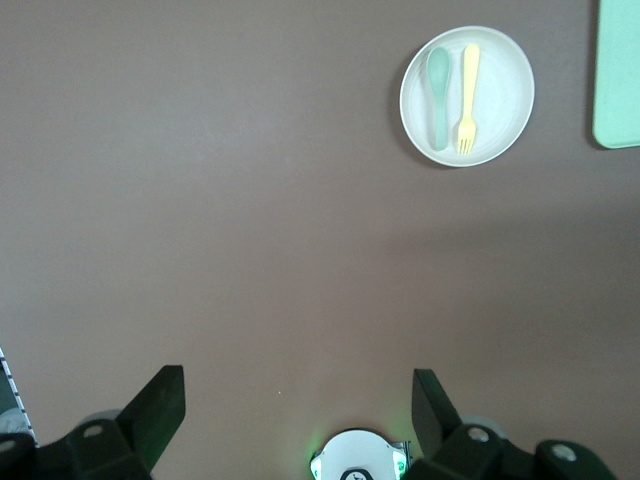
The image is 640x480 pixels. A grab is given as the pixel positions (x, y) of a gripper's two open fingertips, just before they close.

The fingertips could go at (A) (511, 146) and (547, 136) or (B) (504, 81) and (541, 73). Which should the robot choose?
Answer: B

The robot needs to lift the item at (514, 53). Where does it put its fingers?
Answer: [[477, 147], [483, 167]]

